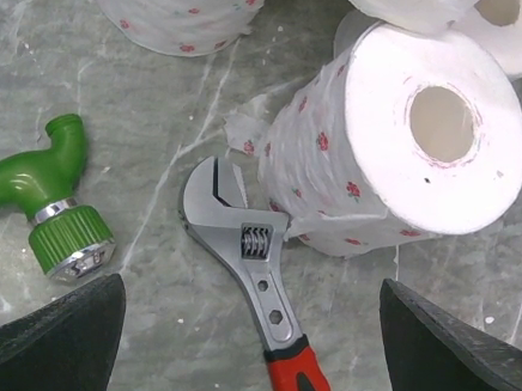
Q1. Find the left/right offset of the red-handled wrench seen at 240,232 relative to the tips of the gripper. (in millimetres)
A1. 14 millimetres to the left, approximately.

Q2. Robot, is the green pipe fitting seen at 28,181 under 76 millimetres from your finger tips?
A2. no

Q3. hmm, the roll seen at 394,151... left of my hand or right?
A3. The roll seen at 394,151? right.

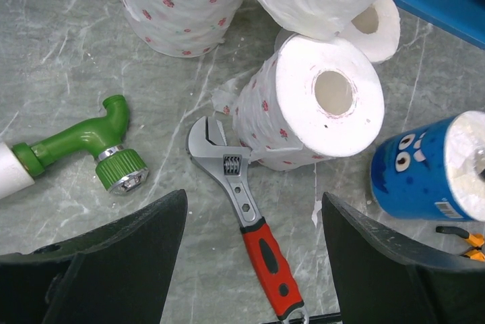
Q4. Find the left/right offset of the red-handled wrench seen at 221,158 relative to the tips of the gripper. (in millimetres)
A4. 41 millimetres to the left, approximately.

Q5. Robot, is the white roll seen at 308,114 under 300 millimetres from your finger tips?
A5. yes

Q6. hmm, the green pipe fitting seen at 94,136... left of my hand or right?
A6. The green pipe fitting seen at 94,136? left.

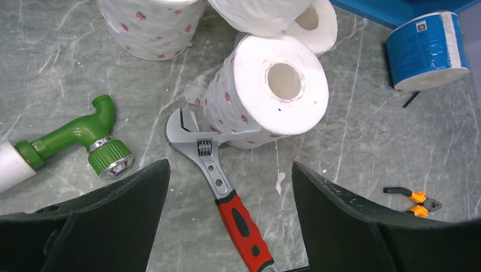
Q7. Find the left/right offset of the red-handled wrench seen at 195,144 relative to the tips of the gripper. (in millimetres)
A7. 49 millimetres to the left, approximately.

Q8. Robot, is the blue-wrapped paper towel roll seen at 428,62 under 200 millimetres from your finger tips?
A8. no

Q9. hmm, the green pipe fitting seen at 85,131... left of my hand or right?
A9. The green pipe fitting seen at 85,131? left.

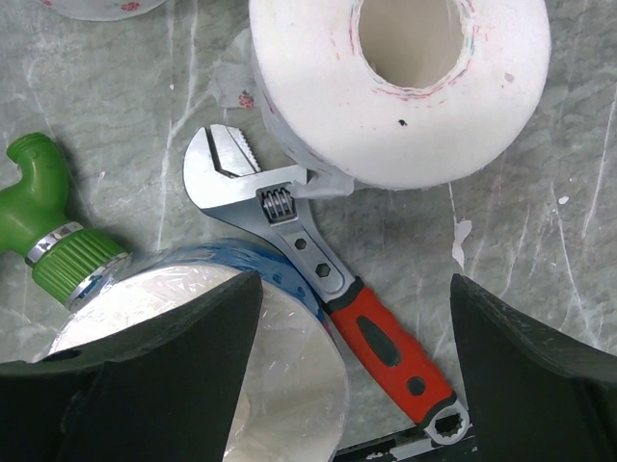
Q10. Find the left/right offset of the white roll seen at 401,81 relative to the tips of the gripper. (in millimetres)
A10. 16 millimetres to the right, approximately.

